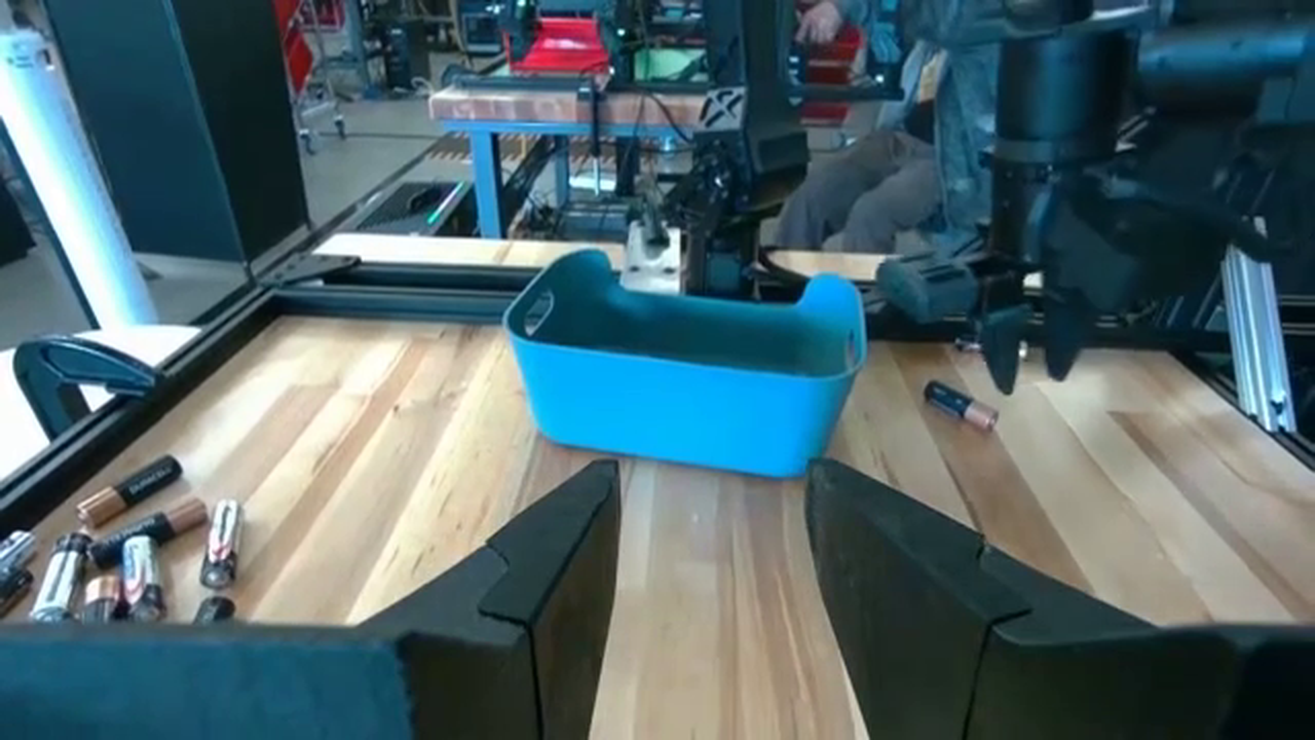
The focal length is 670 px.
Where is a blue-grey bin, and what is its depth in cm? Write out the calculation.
Pixel: (689, 381)
Endpoints: (509, 344), (852, 382)
Apparent span = √((852 − 509)² + (382 − 344)²) = 345 px
Real span ≈ 18.2 cm
Distance from the camera = focal length × real span ÷ apparent span = 670 × 18.2 ÷ 345 = 35.3 cm
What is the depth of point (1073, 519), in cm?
36.6
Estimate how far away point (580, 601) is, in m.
0.07
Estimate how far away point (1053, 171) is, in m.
0.33
